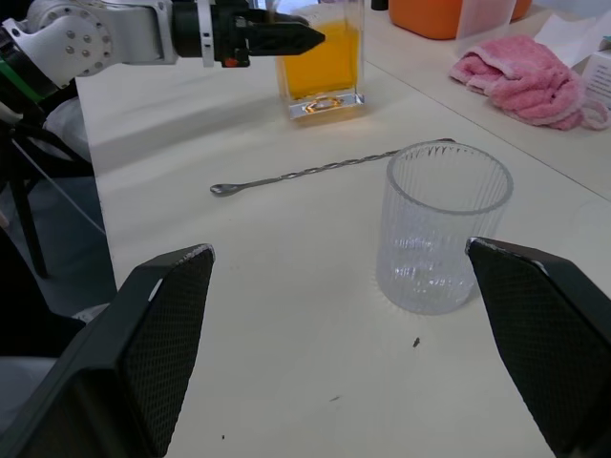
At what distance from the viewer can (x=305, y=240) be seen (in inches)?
11.82

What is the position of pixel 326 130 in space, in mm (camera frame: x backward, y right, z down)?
(-415, 24, -107)

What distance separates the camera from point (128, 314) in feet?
0.205

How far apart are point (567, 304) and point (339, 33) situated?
0.371 metres

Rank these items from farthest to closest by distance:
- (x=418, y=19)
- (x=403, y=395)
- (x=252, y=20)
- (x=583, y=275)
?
(x=418, y=19)
(x=252, y=20)
(x=403, y=395)
(x=583, y=275)

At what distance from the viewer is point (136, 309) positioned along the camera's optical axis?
63 millimetres

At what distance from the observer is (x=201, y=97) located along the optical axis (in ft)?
1.584

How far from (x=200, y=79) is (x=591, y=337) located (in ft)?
1.793

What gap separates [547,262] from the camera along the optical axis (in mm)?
74

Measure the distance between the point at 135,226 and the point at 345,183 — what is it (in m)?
0.189

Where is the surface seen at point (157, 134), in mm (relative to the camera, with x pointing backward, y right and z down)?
(-423, -169, -106)

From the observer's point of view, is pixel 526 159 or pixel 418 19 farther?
pixel 418 19

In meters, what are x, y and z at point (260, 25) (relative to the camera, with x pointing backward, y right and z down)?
(-0.335, -0.041, -0.182)

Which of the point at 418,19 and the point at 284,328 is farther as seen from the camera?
the point at 418,19

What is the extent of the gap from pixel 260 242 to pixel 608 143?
364mm

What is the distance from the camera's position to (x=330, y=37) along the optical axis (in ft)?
1.220

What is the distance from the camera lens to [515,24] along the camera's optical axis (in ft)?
2.030

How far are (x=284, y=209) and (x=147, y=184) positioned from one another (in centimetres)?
14.0

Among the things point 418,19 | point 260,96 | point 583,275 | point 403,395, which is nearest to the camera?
point 583,275

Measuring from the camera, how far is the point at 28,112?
31.8 cm

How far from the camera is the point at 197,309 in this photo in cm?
8.8

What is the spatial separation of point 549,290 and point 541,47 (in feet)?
1.612

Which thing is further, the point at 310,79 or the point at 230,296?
the point at 310,79
